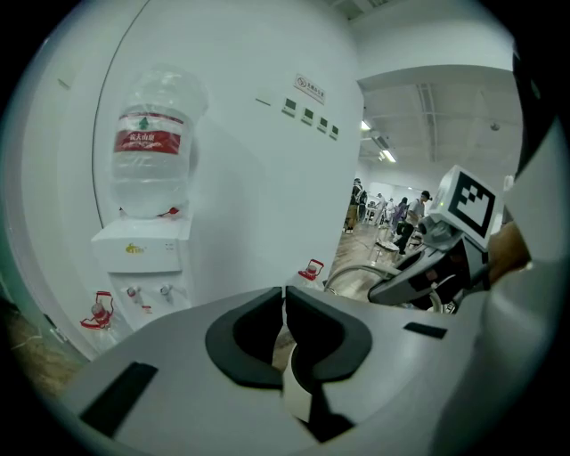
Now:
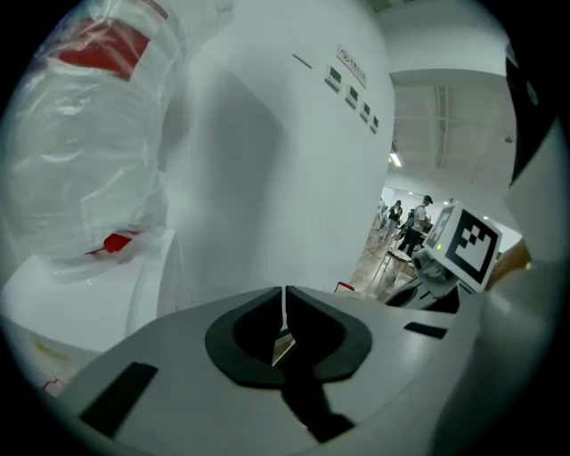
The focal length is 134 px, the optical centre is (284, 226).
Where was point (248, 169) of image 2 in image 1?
[232, 181]
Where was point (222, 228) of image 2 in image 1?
[219, 215]
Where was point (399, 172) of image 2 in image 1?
[394, 168]
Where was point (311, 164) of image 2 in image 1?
[274, 173]
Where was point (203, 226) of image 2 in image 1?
[208, 213]
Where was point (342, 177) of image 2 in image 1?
[303, 179]
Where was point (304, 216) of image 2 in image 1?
[273, 208]
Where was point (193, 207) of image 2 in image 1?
[203, 203]
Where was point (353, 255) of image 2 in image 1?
[329, 241]
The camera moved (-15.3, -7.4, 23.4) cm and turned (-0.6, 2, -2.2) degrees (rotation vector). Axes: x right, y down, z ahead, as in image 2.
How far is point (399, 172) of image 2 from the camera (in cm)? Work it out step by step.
Same point in image 1: (394, 168)
Lens distortion: too large to triangulate
Depth ≈ 387.3 cm
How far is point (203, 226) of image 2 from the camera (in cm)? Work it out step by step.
Same point in image 1: (208, 213)
Lens distortion: too large to triangulate
Depth ≈ 29.9 cm
